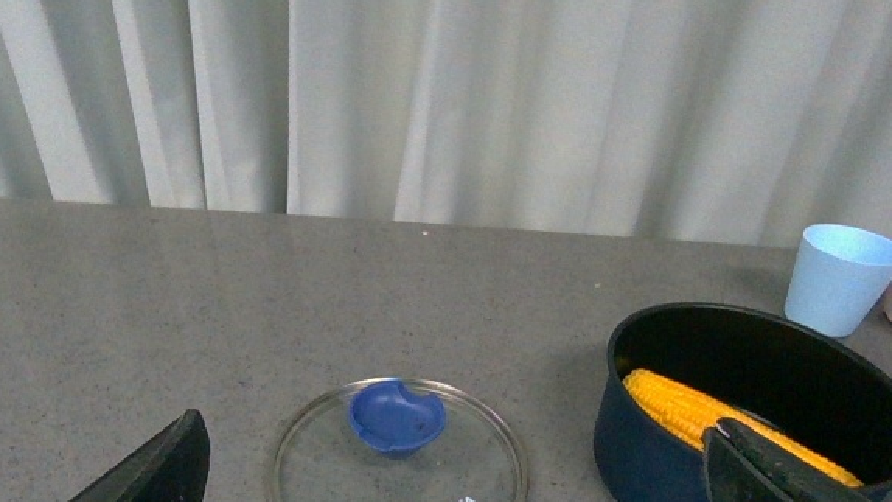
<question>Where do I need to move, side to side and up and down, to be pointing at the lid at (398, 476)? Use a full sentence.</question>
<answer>For a straight-on approach to the lid at (398, 476), shift the end effector 0.5 cm to the left and 23.0 cm down.</answer>
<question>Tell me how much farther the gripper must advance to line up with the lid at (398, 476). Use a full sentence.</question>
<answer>Measured along the approach axis, the fingertips are short of the lid at (398, 476) by 21.9 cm.</answer>
